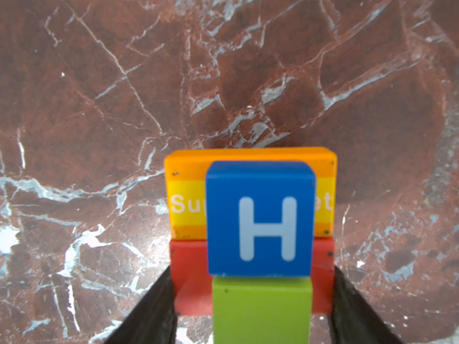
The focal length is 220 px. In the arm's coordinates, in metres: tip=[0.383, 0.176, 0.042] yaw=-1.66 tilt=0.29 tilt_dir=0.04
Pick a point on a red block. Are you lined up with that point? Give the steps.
Red block: pixel (188, 252)
Spot straight below the gripper: (247, 275)
Offset right in the image ~ -0.021 m
Offset up in the image ~ 0.017 m
Image right, in the arm's axes = (cos(yaw), sin(yaw)) = (cos(-1.66), sin(-1.66)) = (-0.089, -0.996)
Image up, in the arm's axes = (-sin(yaw), cos(yaw)) = (0.996, -0.089)
Move = offset right * image right + offset up * image up = -0.021 * (-0.089, -0.996) + 0.017 * (0.996, -0.089) = (0.019, 0.019) m
New position = tip + move = (0.383, 0.176) + (0.019, 0.019) = (0.402, 0.195) m
Distance to move = sqrt(0.019**2 + 0.019**2) = 0.027 m
Lined up (within 0.02 m)? 0.027 >= 0.02, so no
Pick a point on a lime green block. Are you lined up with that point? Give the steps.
Lime green block: pixel (261, 307)
Spot straight below the gripper: (247, 275)
Offset right in the image ~ 0.005 m
Offset up in the image ~ 0.010 m, after correcting for the viewing angle (in raw pixels, the point is below the landing spot)
Image right, in the arm's axes = (cos(yaw), sin(yaw)) = (cos(-1.66), sin(-1.66)) = (-0.089, -0.996)
Image up, in the arm's axes = (-sin(yaw), cos(yaw)) = (0.996, -0.089)
Move = offset right * image right + offset up * image up = 0.005 * (-0.089, -0.996) + 0.010 * (0.996, -0.089) = (0.010, -0.006) m
New position = tip + move = (0.383, 0.176) + (0.010, -0.006) = (0.393, 0.170) m
Distance to move = sqrt(0.010**2 + (-0.006)**2) = 0.012 m
Lined up (within 0.02 m)? 0.012 < 0.02, so yes
